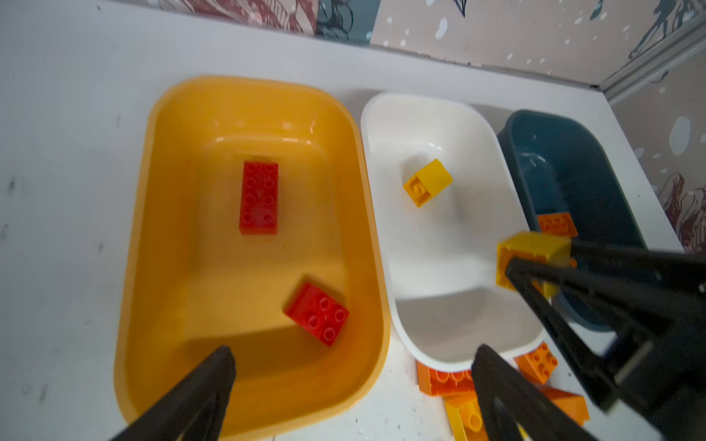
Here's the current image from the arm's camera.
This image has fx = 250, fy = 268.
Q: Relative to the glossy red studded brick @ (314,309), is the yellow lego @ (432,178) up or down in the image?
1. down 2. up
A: 2.
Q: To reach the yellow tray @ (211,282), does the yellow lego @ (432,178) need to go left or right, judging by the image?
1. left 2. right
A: 1.
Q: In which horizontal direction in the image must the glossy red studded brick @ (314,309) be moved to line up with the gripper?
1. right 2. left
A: 1.
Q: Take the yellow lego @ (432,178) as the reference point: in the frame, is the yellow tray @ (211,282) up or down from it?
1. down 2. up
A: 1.
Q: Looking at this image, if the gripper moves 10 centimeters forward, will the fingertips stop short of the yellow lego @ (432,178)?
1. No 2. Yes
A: 2.
